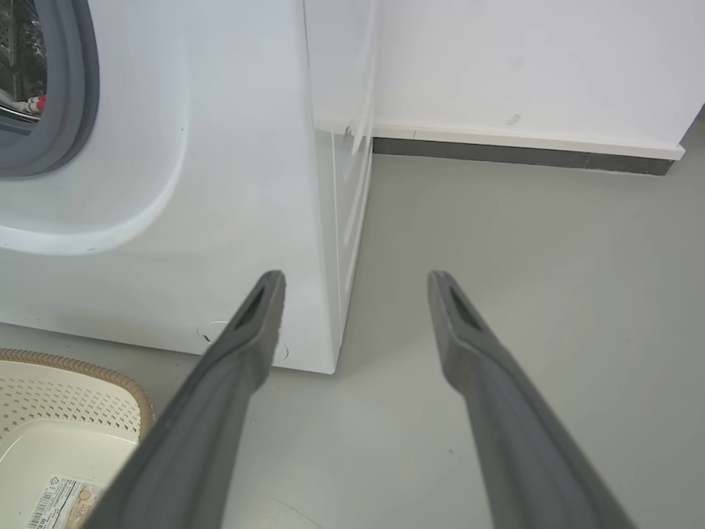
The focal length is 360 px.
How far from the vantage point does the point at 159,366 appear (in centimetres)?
52.6

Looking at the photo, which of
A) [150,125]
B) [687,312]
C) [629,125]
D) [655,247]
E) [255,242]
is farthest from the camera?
[629,125]

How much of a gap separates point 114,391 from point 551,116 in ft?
2.968

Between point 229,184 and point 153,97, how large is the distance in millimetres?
73

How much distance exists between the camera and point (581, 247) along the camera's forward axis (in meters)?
0.680

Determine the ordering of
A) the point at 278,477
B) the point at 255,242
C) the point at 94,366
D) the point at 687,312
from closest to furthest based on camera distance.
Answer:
the point at 255,242 < the point at 94,366 < the point at 278,477 < the point at 687,312

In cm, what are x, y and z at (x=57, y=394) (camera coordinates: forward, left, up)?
(42.1, 35.5, -15.6)

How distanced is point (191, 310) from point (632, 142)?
94.3 centimetres

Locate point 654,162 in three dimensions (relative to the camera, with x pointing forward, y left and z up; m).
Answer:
(0.803, -0.688, 0.232)

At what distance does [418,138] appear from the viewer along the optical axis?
850mm

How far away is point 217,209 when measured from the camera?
0.903 ft

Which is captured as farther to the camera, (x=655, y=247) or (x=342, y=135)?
(x=655, y=247)

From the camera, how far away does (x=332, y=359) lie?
1.502 feet

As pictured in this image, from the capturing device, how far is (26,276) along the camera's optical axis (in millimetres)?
407

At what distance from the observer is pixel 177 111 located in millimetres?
232

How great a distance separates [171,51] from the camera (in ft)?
0.677

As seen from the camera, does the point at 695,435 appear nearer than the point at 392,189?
Yes

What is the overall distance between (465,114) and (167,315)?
2.354 feet

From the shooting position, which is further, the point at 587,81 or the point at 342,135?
the point at 587,81

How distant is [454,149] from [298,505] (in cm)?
77.2

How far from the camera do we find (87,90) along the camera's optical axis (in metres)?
0.235

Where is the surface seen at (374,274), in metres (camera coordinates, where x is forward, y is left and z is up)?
(0.644, -0.039, -0.017)

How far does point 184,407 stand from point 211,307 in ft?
1.144
